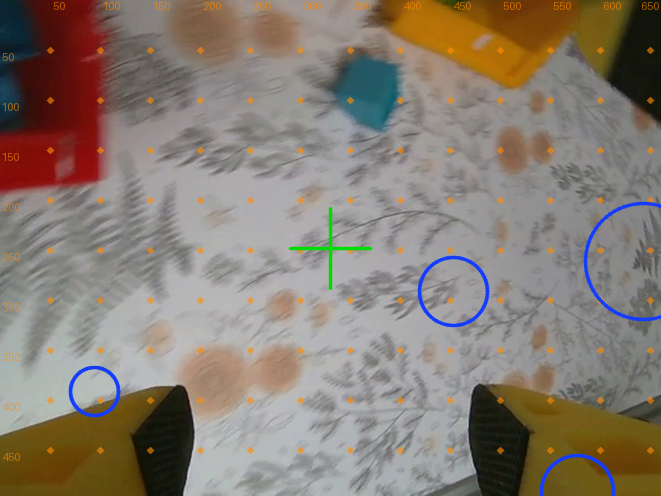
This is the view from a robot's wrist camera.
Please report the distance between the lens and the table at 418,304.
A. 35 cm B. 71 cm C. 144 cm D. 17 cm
A
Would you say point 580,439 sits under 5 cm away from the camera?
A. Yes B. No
B
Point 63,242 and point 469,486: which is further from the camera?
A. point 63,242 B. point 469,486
B
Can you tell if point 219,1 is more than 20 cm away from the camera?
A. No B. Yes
B
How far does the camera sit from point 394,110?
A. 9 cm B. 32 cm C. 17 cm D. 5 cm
B
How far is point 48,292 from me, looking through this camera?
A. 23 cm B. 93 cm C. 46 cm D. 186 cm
A
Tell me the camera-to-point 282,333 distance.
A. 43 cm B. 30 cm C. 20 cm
B
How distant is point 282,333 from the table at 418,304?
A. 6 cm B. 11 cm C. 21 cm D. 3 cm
B
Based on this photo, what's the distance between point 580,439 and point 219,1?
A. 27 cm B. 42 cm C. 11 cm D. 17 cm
A
